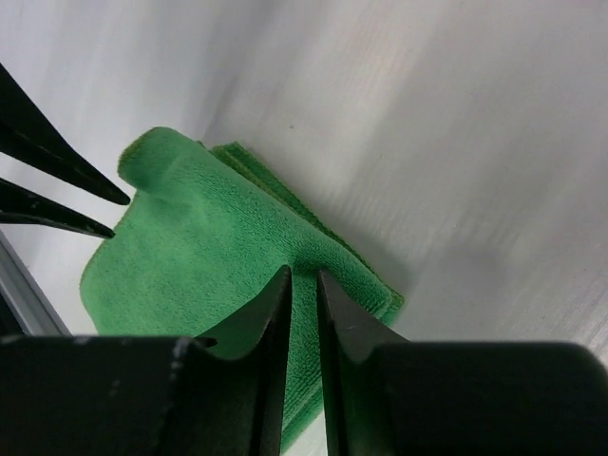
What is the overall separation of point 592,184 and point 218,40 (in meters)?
0.212

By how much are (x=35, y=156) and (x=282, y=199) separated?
10.7cm

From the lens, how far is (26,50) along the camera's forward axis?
373 millimetres

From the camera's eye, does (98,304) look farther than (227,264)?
Yes

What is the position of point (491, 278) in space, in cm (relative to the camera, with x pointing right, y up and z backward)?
(7.4, -2.0, -14.6)

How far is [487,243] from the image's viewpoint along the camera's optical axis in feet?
0.484

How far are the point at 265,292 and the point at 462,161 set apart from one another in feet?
0.324

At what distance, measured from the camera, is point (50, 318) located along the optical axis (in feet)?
1.092

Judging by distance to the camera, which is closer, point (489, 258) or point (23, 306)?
point (489, 258)

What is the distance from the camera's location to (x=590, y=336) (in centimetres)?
12.9

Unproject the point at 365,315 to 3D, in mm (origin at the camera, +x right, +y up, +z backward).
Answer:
(15, -23, -96)

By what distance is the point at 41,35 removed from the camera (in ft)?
1.171

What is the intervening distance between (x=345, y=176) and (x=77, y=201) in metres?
0.249

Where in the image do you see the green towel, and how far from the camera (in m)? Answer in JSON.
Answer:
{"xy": [209, 256], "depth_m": 0.181}

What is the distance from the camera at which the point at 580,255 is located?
131 millimetres

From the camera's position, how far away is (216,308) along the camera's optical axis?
0.584 ft

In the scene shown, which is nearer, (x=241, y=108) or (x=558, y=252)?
(x=558, y=252)

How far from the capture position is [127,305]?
0.200 m
